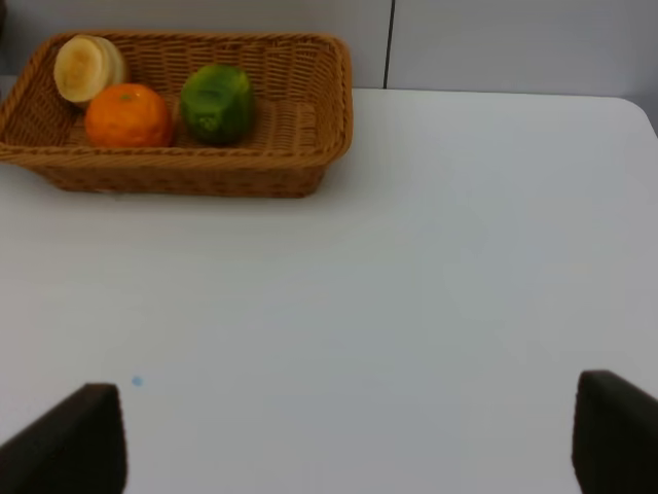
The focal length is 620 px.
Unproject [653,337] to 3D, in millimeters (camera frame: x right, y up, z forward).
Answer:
(240, -63, 461)

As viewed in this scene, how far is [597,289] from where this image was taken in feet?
1.611

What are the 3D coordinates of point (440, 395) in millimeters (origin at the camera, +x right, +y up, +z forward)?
(78, -99, 425)

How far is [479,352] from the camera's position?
0.449 meters

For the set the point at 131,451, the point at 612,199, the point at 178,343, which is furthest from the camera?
the point at 612,199

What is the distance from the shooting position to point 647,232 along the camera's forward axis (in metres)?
0.536

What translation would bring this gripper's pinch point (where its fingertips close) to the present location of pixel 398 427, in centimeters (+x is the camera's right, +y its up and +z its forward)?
(4.2, -8.5, 28.9)

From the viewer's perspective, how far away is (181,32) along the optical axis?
0.616 metres

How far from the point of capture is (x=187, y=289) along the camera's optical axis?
486mm

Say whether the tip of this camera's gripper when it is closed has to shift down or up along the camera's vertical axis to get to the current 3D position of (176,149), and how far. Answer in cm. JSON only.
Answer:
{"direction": "up", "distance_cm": 11.1}

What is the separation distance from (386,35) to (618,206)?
11.00 inches

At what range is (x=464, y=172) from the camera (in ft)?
1.931

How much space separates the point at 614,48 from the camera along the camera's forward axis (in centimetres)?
63.5

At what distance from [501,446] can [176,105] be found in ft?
1.457

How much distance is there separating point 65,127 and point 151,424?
13.04 inches

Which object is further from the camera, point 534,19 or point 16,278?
point 534,19

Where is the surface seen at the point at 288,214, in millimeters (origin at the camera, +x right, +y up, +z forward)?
(-34, 33, 546)

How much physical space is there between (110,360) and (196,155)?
168 mm

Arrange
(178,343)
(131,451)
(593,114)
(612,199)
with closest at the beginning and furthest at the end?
(131,451) < (178,343) < (612,199) < (593,114)

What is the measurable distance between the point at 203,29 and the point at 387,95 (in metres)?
0.204

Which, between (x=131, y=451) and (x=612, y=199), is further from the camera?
(x=612, y=199)

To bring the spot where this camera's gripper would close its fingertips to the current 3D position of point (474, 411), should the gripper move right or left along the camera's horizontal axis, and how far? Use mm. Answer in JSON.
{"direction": "right", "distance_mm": 94}

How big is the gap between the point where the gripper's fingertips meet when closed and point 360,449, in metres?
0.294

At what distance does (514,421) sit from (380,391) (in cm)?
8.9

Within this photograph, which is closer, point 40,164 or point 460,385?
point 460,385

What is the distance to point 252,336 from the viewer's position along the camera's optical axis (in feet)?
1.498

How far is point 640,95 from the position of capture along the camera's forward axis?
2.212ft
